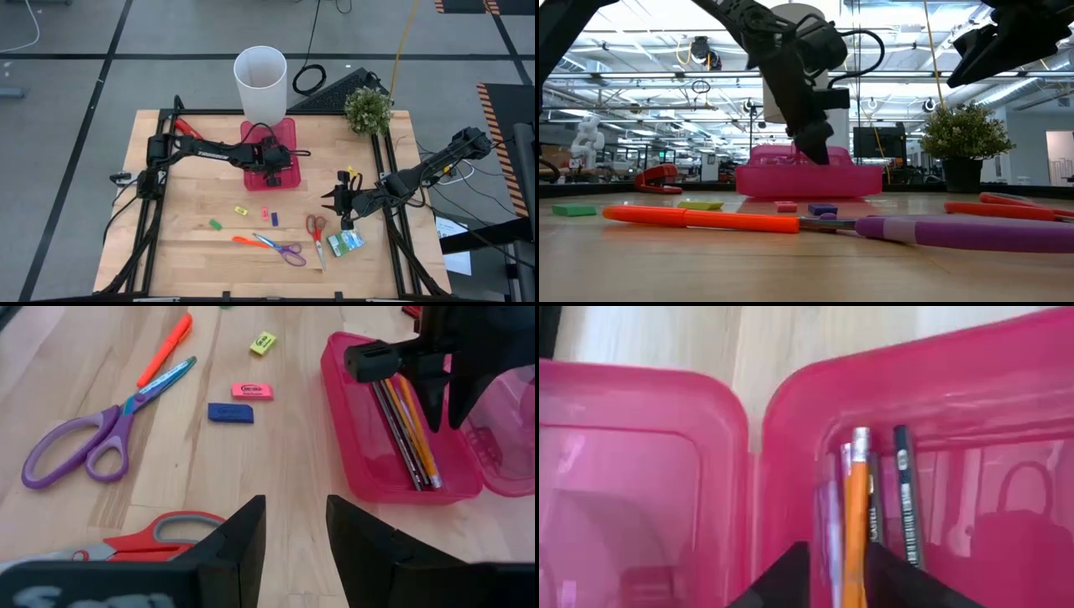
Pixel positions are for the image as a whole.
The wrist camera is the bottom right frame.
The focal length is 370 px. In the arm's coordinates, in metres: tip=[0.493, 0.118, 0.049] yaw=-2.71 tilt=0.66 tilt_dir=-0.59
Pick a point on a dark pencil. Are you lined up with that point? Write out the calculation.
Dark pencil: pixel (906, 504)
Where the gripper would land if it went straight down: (872, 562)
Error right in the image ≈ 0.016 m
Error up in the image ≈ 0.021 m
Image right, in the arm's axes = (cos(yaw), sin(yaw)) = (cos(-2.71), sin(-2.71)) = (-0.908, -0.418)
Image up, in the arm's axes = (-sin(yaw), cos(yaw)) = (0.418, -0.908)
Move = error right · image right + error up · image up = 0.016 · (-0.908, -0.418) + 0.021 · (0.418, -0.908) = (-0.006, -0.026) m
New position = tip + move = (0.493, 0.118) + (-0.006, -0.026) = (0.487, 0.092) m
Distance to move = √((-0.006)² + (-0.026)²) = 0.027 m
Lined up (within 0.02 m)? 0.027 ≥ 0.02, so no
